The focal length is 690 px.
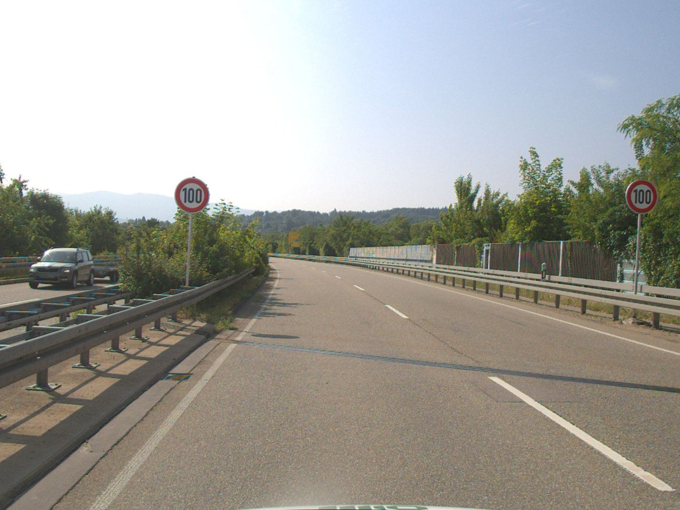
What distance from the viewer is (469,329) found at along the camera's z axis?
47.6 feet

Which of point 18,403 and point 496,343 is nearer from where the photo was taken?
point 18,403

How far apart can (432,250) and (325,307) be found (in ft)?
105

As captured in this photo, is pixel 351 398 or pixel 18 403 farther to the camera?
pixel 351 398

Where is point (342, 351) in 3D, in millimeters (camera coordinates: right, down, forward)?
(38, 1505, 11207)

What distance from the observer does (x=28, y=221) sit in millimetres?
43500

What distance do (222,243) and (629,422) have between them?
50.1ft

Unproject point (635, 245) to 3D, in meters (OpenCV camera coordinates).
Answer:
(9.22, -0.29, 21.50)

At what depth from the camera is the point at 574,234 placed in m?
26.7

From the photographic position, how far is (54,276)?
2906cm

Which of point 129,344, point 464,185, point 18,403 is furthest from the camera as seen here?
point 464,185

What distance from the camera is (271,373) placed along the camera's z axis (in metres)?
9.00

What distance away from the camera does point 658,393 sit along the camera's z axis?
7909 mm

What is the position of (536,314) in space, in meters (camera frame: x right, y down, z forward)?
(5.11, 1.49, 17.93)

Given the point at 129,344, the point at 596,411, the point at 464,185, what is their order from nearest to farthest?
the point at 596,411
the point at 129,344
the point at 464,185

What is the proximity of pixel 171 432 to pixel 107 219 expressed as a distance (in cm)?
7143

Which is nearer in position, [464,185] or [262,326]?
[262,326]

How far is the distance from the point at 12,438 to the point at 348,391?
143 inches

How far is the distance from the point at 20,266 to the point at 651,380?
30846 millimetres

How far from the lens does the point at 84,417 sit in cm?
619

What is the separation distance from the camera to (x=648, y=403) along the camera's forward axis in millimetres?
7391

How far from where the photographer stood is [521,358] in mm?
10640

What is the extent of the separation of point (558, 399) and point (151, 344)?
6.21 m
